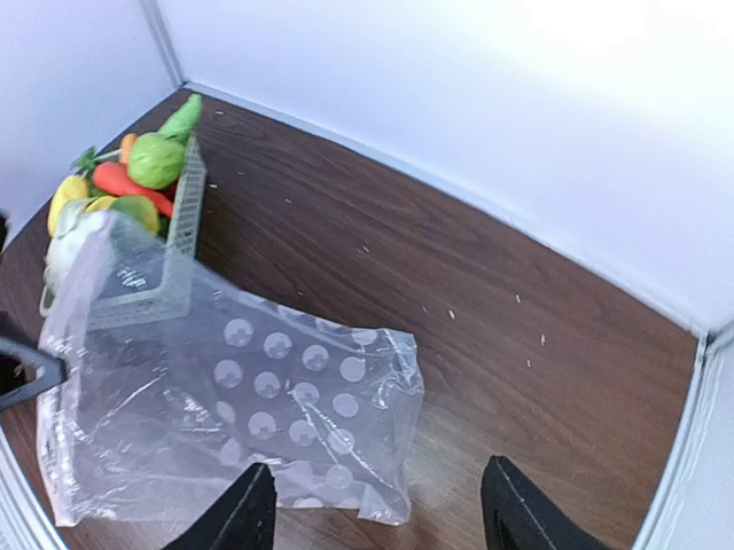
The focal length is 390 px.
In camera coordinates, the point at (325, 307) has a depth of 45.2 centimeters.
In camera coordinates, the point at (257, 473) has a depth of 8.4 centimeters.
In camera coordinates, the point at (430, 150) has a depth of 53.9 centimeters.
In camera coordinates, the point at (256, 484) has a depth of 8.1 centimeters.
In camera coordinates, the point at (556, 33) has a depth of 30.8 centimeters.
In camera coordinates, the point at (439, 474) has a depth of 35.0 centimeters.
